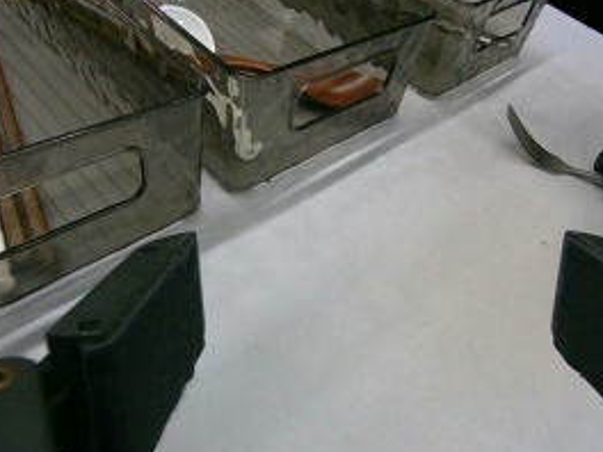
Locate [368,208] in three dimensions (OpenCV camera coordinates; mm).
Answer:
(40, -10, 287)

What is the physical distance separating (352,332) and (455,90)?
24.3cm

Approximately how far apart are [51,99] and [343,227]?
186 mm

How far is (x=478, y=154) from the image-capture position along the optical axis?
0.338 m

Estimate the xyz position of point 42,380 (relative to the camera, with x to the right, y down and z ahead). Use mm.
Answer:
(-34, 20, 67)

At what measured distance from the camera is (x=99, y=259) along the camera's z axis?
23.3 cm

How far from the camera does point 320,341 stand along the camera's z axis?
22.7cm

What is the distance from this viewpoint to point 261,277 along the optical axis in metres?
0.245

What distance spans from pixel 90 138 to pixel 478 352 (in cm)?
19.4

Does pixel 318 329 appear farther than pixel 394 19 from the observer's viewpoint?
No

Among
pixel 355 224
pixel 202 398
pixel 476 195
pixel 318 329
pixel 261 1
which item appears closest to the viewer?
pixel 202 398

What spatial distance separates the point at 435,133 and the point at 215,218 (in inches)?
6.79

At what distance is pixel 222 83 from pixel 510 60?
12.50 inches

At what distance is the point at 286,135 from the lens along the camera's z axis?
268 millimetres

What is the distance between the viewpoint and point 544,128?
373 mm

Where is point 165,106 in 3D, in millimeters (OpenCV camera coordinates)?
(-53, -47, 199)

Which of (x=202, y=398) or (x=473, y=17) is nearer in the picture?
(x=202, y=398)

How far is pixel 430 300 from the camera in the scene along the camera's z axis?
25.2 centimetres

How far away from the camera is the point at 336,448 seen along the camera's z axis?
0.197 meters

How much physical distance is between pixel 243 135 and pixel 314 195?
0.200 ft

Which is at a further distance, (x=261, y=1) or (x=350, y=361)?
(x=261, y=1)

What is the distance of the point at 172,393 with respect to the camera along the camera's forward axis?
8.6 centimetres

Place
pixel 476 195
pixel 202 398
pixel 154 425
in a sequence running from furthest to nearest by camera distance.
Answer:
pixel 476 195 → pixel 202 398 → pixel 154 425
